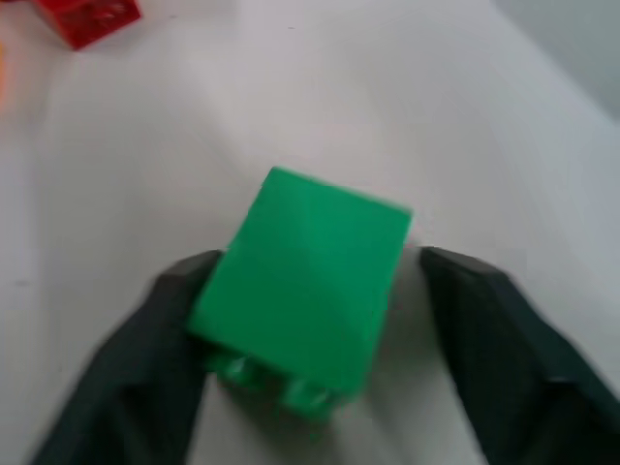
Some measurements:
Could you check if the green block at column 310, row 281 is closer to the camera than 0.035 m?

no

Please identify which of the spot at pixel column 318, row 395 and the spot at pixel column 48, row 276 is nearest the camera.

the spot at pixel column 318, row 395

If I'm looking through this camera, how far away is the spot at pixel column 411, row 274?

0.101 m

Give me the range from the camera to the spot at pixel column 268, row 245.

0.082 m

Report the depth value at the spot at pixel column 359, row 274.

0.078 m

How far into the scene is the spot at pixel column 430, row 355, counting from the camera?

0.090 m

